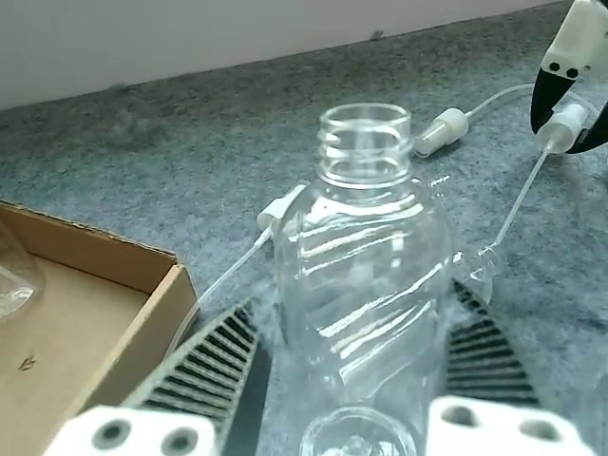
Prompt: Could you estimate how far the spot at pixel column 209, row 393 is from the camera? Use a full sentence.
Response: The spot at pixel column 209, row 393 sits 0.091 metres from the camera.

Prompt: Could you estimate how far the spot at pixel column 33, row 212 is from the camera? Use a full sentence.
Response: The spot at pixel column 33, row 212 sits 0.236 metres from the camera.

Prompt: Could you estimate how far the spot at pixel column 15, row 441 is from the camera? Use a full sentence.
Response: The spot at pixel column 15, row 441 sits 0.189 metres from the camera.

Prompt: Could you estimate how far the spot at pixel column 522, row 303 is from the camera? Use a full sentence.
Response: The spot at pixel column 522, row 303 sits 0.224 metres from the camera.

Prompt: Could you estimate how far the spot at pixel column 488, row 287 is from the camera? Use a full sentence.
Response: The spot at pixel column 488, row 287 sits 0.232 metres from the camera.

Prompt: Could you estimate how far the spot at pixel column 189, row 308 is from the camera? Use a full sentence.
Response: The spot at pixel column 189, row 308 sits 0.215 metres from the camera.

